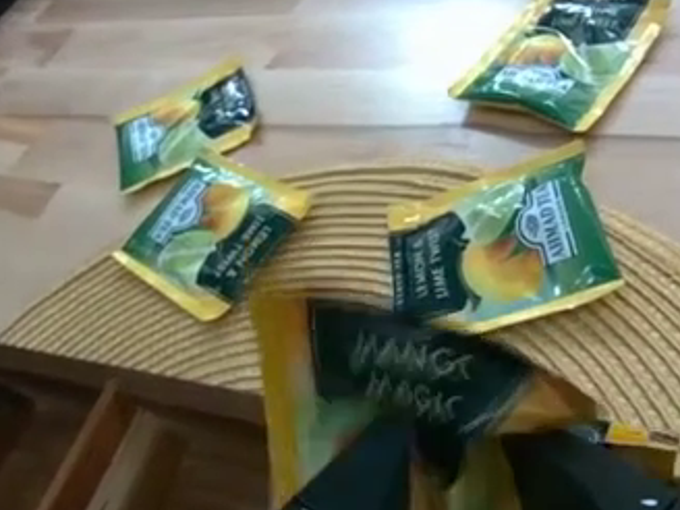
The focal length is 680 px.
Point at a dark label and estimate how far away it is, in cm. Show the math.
Pixel: (440, 378)
Opposite edges: (399, 414), (423, 326)
Size in pixels = √((423 - 399)² + (414 - 326)²) = 91 px
Real size ≈ 1.3 cm
Depth = focal length · real size / size in pixels = 680 · 1.3 / 91 = 9.7 cm
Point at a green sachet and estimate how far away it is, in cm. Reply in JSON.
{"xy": [554, 71], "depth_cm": 26.9}
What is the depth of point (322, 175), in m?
0.28
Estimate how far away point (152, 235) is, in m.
0.29
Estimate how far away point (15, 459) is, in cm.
24.5
